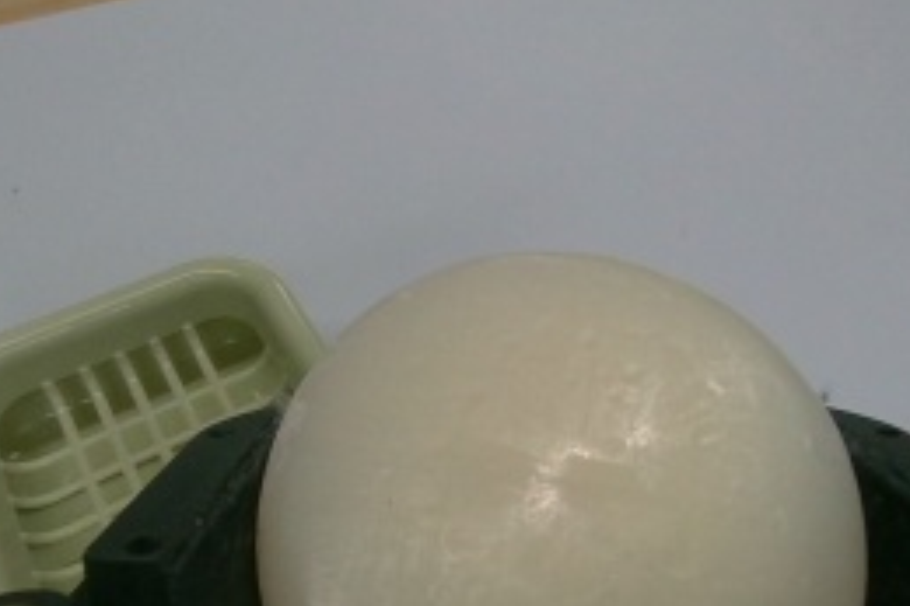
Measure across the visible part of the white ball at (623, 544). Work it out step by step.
Physical size ≈ 6.1 cm
Endpoints: (260, 544), (862, 544)
Apparent size = 862 − 260 = 602 px
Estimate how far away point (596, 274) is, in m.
0.085
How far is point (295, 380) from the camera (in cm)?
17.9
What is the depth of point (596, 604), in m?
0.067
